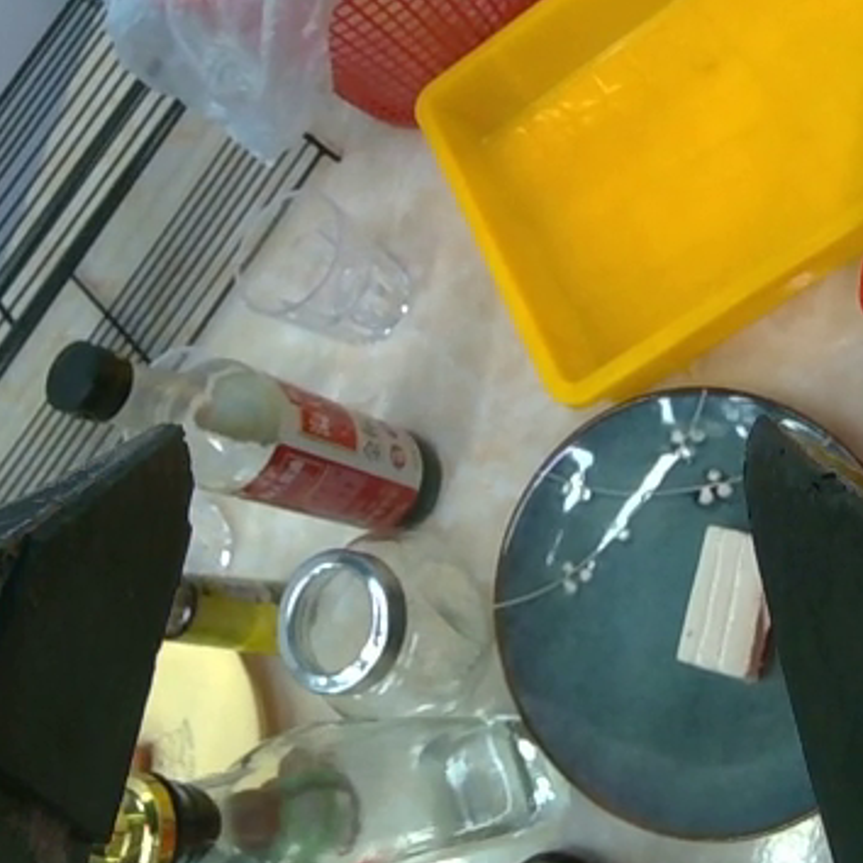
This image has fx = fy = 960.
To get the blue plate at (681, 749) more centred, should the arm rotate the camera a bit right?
yes
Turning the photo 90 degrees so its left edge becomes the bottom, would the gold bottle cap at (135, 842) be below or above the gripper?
below
